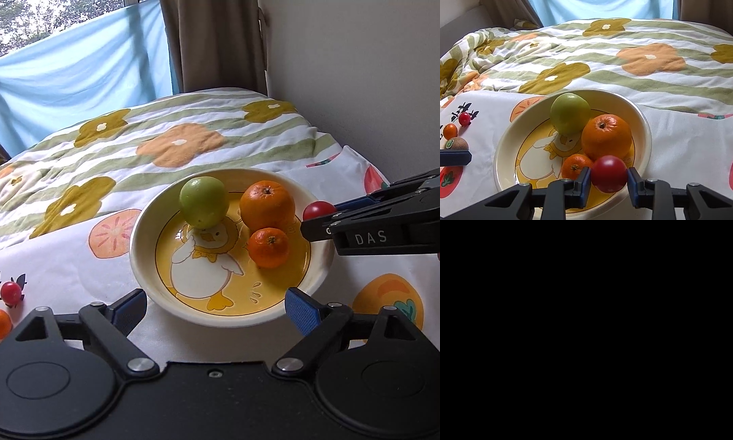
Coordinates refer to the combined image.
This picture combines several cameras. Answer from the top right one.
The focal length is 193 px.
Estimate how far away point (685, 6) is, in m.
1.017
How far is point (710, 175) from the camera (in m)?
0.193
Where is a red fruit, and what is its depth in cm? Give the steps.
Position in the image: (609, 177)
Opposite edges: (609, 155), (609, 193)
Apparent span = 193 - 155 = 38 px
Real span ~ 2.8 cm
Distance from the camera = focal length * real span / apparent span = 193 * 2.8 / 38 = 14.2 cm
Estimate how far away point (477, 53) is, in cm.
101.6
